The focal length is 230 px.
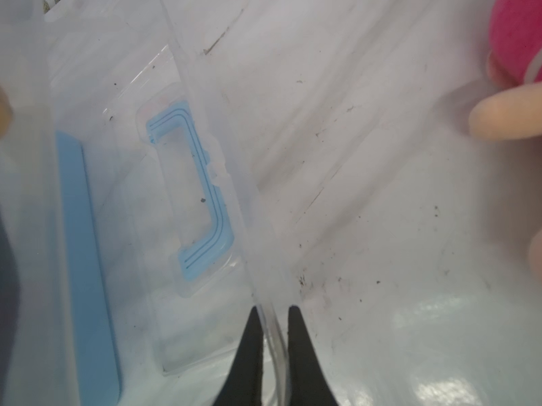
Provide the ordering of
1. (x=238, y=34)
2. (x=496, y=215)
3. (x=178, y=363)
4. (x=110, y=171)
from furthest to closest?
(x=110, y=171), (x=238, y=34), (x=178, y=363), (x=496, y=215)

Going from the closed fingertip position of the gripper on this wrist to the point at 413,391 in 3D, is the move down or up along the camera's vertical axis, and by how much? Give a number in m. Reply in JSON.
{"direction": "down", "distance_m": 0.051}

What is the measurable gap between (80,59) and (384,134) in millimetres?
354

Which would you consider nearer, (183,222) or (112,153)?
(183,222)

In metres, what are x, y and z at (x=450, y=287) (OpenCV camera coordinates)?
(0.101, 0.044, 0.129)

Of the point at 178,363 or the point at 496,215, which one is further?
the point at 178,363

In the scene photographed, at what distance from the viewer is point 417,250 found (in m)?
0.14

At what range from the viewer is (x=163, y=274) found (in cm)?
19.1

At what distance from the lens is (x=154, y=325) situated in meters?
0.19

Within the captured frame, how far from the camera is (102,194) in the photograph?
0.740ft

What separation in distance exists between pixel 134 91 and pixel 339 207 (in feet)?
0.76

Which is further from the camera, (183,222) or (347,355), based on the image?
(183,222)

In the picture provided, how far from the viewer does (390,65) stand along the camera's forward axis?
0.15m

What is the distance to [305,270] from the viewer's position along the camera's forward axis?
156mm

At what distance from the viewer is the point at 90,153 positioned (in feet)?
0.79

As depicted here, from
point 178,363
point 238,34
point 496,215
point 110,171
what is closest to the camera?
point 496,215

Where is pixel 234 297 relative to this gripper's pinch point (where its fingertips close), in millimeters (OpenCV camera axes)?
(-26, 18, 73)

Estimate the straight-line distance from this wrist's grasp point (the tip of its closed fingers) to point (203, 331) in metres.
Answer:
0.10

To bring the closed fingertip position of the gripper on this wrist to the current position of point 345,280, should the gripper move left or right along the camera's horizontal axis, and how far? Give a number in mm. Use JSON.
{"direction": "right", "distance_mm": 48}

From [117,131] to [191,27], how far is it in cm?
12.4

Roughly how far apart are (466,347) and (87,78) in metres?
0.41

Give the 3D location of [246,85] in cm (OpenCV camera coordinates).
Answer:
(-2.1, -9.4, 18.9)

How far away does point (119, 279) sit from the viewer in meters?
0.20

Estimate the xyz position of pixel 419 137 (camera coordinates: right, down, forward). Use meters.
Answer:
(0.095, -0.039, 0.142)

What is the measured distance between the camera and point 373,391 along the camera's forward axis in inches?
5.33

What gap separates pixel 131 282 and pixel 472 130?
0.857ft
